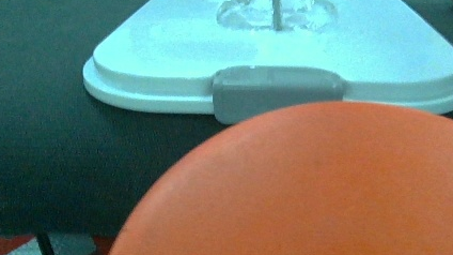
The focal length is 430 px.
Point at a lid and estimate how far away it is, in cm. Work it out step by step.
Location: (349, 29)
Edges: (99, 45), (450, 45)
Apparent size = 450 − 99 = 351 px
Physical size ≈ 23.2 cm
Distance from the camera = focal length × physical size / apparent size = 430 × 23.2 / 351 = 28.4 cm
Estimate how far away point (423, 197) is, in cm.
6.5
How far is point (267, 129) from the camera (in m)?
0.08
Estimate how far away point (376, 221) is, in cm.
6.2
